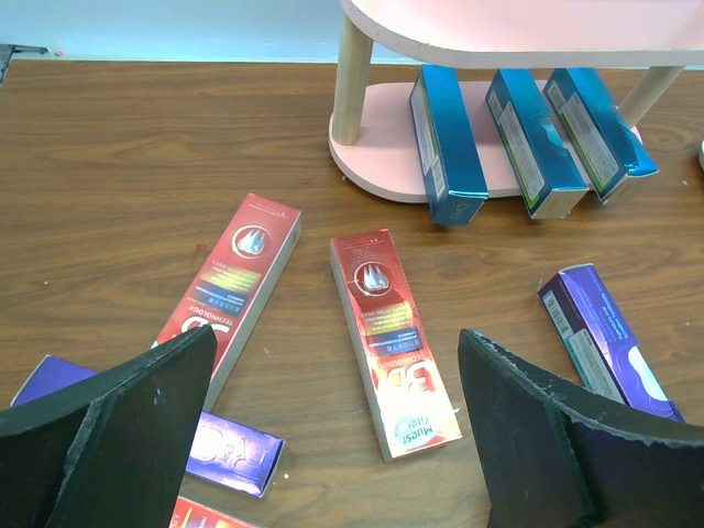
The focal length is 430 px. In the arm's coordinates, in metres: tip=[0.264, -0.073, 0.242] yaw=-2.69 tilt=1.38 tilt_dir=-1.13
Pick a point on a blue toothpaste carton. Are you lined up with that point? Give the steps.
Blue toothpaste carton: at (548, 176)
Spot straight below the gripper: (320, 444)
Offset right in the image ≈ 0.210 m
Offset up in the image ≈ 0.238 m
Image right, in the arm's axes = (cos(yaw), sin(yaw)) = (cos(-2.69), sin(-2.69)) = (-0.900, -0.436)
Image up, in the arm's axes = (-sin(yaw), cos(yaw)) = (0.436, -0.900)
Move = offset right × image right + offset up × image up = 0.210 × (-0.900, -0.436) + 0.238 × (0.436, -0.900) = (-0.085, -0.306) m
Goal = tip + move = (0.264, -0.073) + (-0.085, -0.306) = (0.179, -0.379) m
Length of the move = √((-0.085)² + (-0.306)²) = 0.318 m
Lined up (within 0.02 m)? 0.318 ≥ 0.02, so no
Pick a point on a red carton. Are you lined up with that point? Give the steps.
Red carton: at (407, 395)
Spot straight below the gripper: (320, 444)
Offset right in the image ≈ 0.065 m
Offset up in the image ≈ 0.032 m
Image right, in the arm's axes = (cos(yaw), sin(yaw)) = (cos(-2.69), sin(-2.69)) = (-0.900, -0.436)
Image up, in the arm's axes = (-sin(yaw), cos(yaw)) = (0.436, -0.900)
Move = offset right × image right + offset up × image up = 0.065 × (-0.900, -0.436) + 0.032 × (0.436, -0.900) = (-0.045, -0.057) m
Goal = tip + move = (0.264, -0.073) + (-0.045, -0.057) = (0.219, -0.130) m
Length of the move = √((-0.045)² + (-0.057)²) = 0.073 m
Lined up (within 0.02 m)? 0.073 ≥ 0.02, so no
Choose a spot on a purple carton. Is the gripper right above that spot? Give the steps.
Purple carton: at (600, 341)
Spot straight below the gripper: (320, 444)
Offset right in the image ≈ 0.236 m
Offset up in the image ≈ 0.080 m
Image right, in the arm's axes = (cos(yaw), sin(yaw)) = (cos(-2.69), sin(-2.69)) = (-0.900, -0.436)
Image up, in the arm's axes = (-sin(yaw), cos(yaw)) = (0.436, -0.900)
Move = offset right × image right + offset up × image up = 0.236 × (-0.900, -0.436) + 0.080 × (0.436, -0.900) = (-0.178, -0.175) m
Goal = tip + move = (0.264, -0.073) + (-0.178, -0.175) = (0.086, -0.248) m
Length of the move = √((-0.178)² + (-0.175)²) = 0.250 m
Lined up (within 0.02 m)? 0.250 ≥ 0.02, so no
